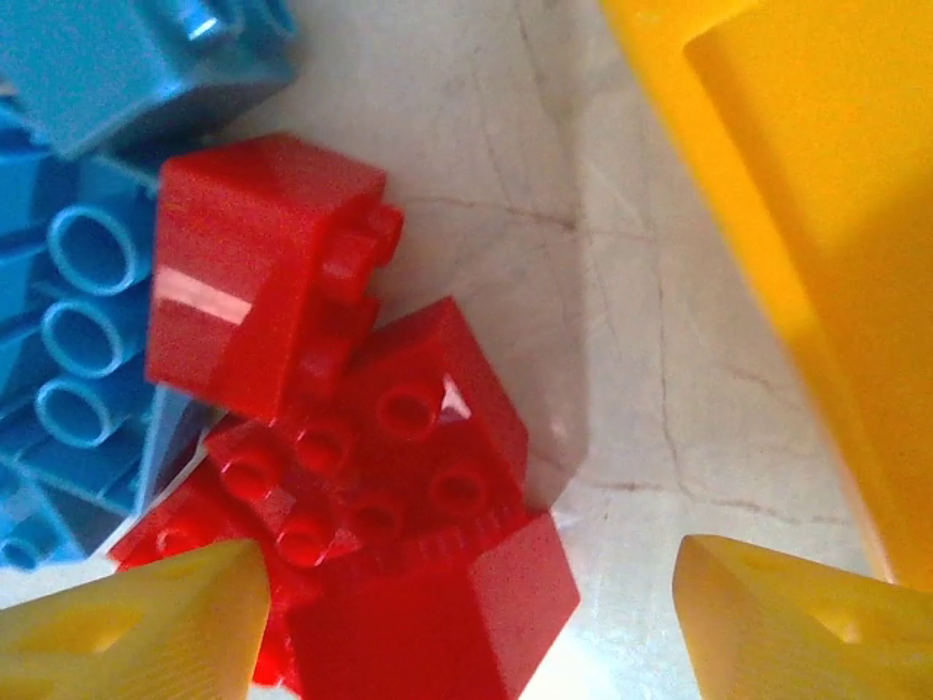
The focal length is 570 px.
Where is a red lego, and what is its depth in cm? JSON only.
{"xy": [277, 226], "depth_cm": 6.7}
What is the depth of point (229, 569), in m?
0.08
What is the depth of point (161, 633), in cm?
6.3
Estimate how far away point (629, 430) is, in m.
0.11
